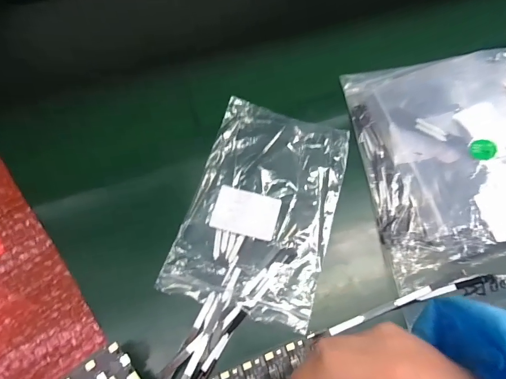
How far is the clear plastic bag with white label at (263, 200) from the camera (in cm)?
36.7
